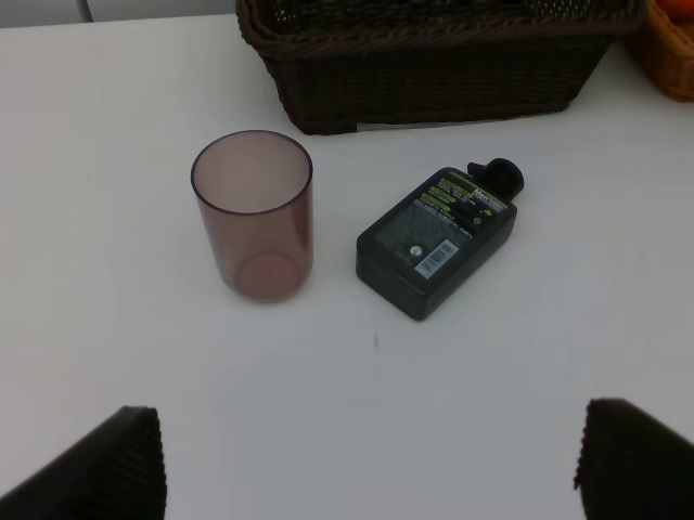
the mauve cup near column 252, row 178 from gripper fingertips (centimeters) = 31.5
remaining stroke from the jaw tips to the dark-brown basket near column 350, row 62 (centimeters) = 38.8
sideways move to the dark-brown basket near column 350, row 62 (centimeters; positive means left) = 0.2
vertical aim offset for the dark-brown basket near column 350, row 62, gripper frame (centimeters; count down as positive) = -2.3
